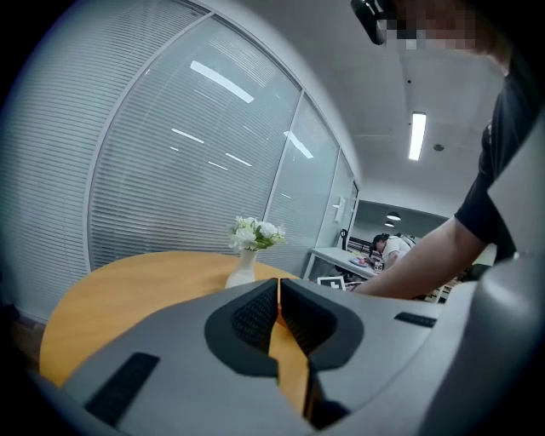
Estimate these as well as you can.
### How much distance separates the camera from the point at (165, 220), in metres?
around 0.553 metres

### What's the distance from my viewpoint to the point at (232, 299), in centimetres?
around 7.1 centimetres

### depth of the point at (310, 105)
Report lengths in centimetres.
around 110.5 centimetres

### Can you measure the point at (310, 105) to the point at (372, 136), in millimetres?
around 1843 millimetres

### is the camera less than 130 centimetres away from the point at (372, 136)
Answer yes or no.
no

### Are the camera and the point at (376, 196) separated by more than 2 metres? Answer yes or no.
yes

